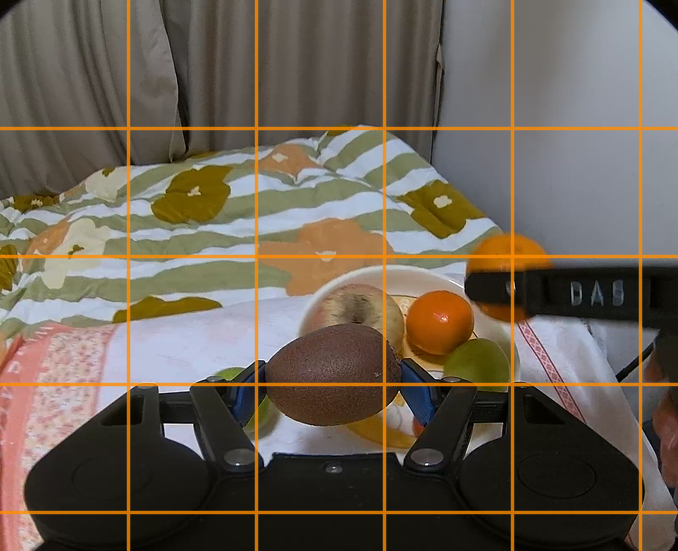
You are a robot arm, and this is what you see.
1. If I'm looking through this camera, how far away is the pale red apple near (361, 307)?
Roughly 23.7 centimetres.
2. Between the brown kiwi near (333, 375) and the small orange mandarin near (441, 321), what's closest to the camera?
The brown kiwi.
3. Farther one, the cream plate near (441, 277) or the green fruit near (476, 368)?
The cream plate.
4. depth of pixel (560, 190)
Roughly 67.0 centimetres.
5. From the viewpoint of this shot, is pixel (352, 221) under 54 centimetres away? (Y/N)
N.
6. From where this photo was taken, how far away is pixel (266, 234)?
Roughly 70.8 centimetres.
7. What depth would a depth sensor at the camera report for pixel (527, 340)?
Roughly 29.4 centimetres.
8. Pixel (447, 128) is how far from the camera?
Roughly 112.4 centimetres.
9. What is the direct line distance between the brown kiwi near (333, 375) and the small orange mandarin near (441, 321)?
Roughly 15.4 centimetres.
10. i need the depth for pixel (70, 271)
Roughly 60.7 centimetres.
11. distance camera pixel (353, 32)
Roughly 89.1 centimetres.
